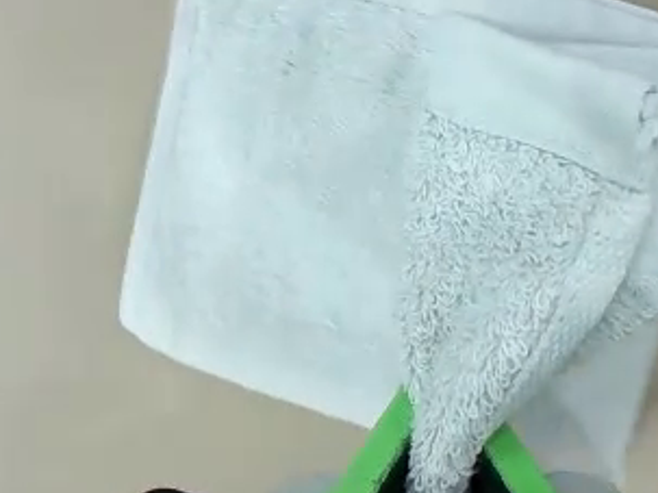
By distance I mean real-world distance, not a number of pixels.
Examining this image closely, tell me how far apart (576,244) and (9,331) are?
0.300 metres

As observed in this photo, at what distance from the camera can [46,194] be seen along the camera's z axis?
0.316 metres

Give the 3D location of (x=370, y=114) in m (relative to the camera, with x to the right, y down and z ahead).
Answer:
(0.013, -0.044, 0.260)

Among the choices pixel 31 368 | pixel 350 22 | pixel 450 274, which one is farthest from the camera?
pixel 31 368

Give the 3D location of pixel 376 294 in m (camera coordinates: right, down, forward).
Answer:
(0.017, 0.017, 0.282)

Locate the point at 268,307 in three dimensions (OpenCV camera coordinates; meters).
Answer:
(-0.023, 0.023, 0.298)

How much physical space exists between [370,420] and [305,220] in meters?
0.082

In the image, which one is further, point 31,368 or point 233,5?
point 31,368

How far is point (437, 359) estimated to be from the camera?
126mm

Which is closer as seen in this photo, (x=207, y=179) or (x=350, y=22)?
(x=350, y=22)

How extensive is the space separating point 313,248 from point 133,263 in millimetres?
79

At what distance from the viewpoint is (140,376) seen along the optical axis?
0.332 meters

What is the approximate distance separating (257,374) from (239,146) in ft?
0.301

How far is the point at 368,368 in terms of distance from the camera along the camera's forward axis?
29.3 centimetres

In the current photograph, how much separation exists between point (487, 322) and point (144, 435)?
0.256 metres

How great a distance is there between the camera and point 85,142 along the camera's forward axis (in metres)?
0.301

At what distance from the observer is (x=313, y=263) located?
28.6 centimetres

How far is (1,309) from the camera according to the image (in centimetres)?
34.7

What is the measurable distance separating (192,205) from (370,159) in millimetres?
73

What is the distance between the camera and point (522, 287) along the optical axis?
12.2 centimetres

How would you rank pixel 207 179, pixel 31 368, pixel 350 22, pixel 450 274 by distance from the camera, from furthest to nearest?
pixel 31 368 → pixel 207 179 → pixel 350 22 → pixel 450 274

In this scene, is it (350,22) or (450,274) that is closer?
(450,274)

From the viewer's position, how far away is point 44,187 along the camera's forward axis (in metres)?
0.315
